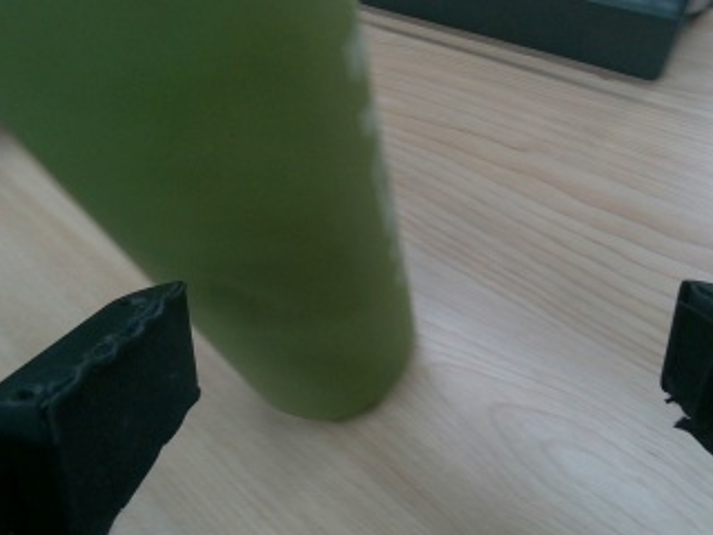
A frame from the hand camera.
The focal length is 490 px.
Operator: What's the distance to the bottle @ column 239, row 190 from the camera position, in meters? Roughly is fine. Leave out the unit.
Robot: 0.10
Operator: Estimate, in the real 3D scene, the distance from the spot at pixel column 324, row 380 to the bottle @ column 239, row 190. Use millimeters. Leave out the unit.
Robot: 83
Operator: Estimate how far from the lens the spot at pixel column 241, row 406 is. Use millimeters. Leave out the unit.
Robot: 199
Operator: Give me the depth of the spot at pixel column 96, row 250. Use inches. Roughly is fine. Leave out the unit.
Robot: 11
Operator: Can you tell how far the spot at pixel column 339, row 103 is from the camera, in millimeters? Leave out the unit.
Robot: 103
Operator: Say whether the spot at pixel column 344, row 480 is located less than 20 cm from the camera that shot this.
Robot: Yes
